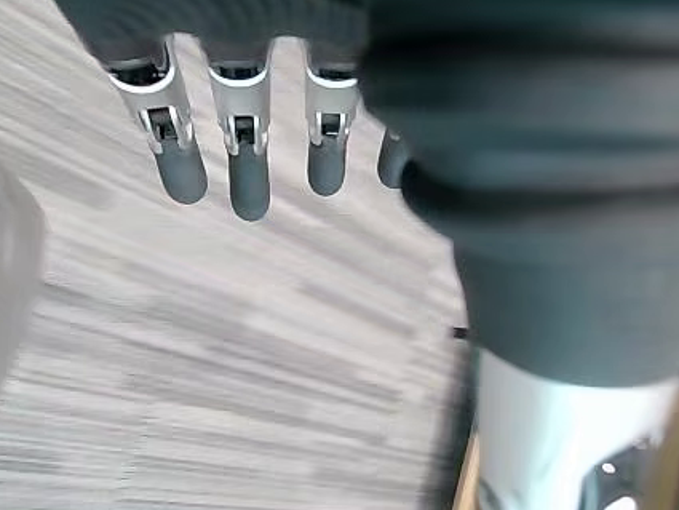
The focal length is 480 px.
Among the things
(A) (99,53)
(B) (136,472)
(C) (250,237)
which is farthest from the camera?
(C) (250,237)

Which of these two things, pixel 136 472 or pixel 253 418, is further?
pixel 253 418

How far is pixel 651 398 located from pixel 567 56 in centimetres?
4.4

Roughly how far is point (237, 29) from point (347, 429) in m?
0.832

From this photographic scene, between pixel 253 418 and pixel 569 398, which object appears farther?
pixel 253 418

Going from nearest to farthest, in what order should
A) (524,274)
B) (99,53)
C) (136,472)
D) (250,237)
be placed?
1. (524,274)
2. (99,53)
3. (136,472)
4. (250,237)

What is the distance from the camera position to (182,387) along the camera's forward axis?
0.628m

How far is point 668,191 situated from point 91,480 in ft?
2.137

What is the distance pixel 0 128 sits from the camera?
47.4 centimetres

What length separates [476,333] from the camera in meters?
0.080

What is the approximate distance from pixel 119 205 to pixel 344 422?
523 millimetres

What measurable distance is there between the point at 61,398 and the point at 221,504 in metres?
0.291

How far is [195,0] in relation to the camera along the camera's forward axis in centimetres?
7.5

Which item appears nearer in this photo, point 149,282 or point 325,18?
point 325,18

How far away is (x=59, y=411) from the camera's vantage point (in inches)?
20.32

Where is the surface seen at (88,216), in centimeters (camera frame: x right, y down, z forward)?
(-29.2, -4.5, 53.5)

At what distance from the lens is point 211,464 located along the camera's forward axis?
2.170 feet

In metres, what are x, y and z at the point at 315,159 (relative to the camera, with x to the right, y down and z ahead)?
(-0.009, -0.035, 0.176)

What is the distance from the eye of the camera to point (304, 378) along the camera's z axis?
772 millimetres

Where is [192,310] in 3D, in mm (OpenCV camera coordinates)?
(-200, 75, 635)

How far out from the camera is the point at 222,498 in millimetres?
676

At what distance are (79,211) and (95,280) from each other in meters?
0.082

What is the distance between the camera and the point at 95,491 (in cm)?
54.6
